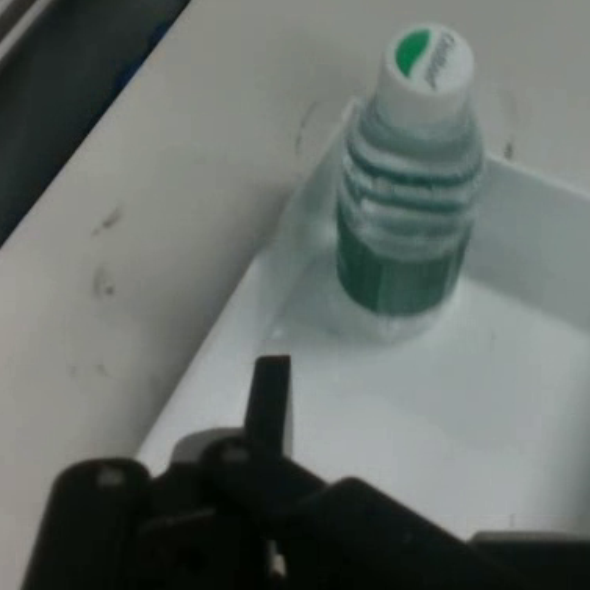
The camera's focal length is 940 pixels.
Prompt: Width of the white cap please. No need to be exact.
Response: 0.03 metres

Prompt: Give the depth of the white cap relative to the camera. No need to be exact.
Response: 0.34 metres

